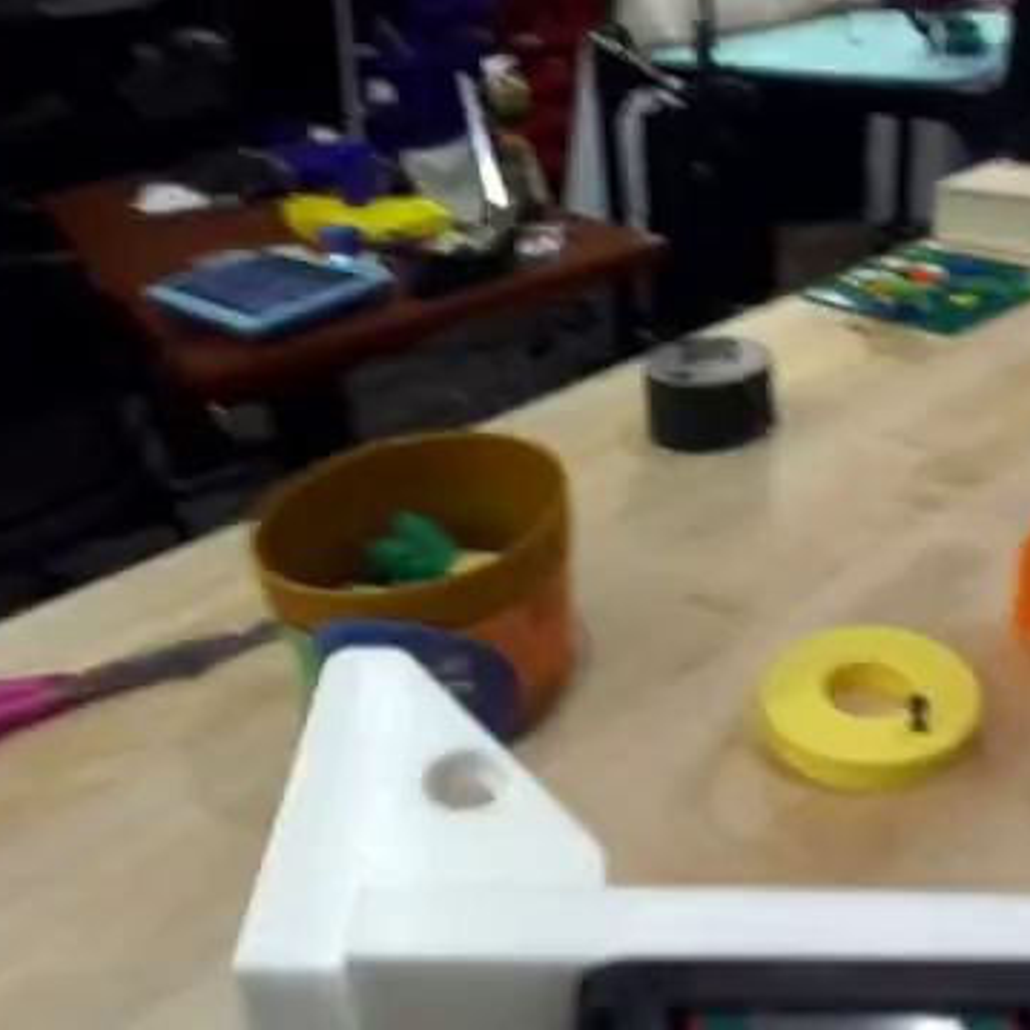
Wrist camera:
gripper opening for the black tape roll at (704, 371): 80 mm
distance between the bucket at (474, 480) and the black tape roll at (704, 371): 224 mm
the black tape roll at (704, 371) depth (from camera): 684 mm
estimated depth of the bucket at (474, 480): 520 mm
